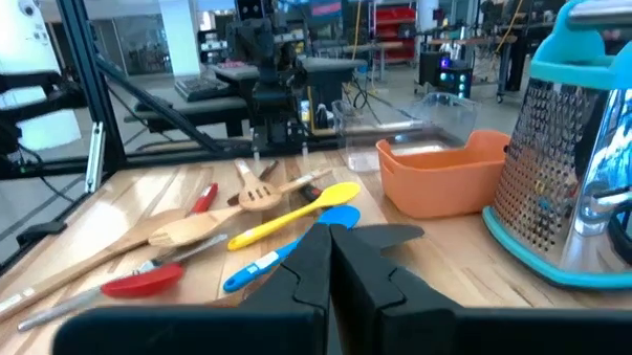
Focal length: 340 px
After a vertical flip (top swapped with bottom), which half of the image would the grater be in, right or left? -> right
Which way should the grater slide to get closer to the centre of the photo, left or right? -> left
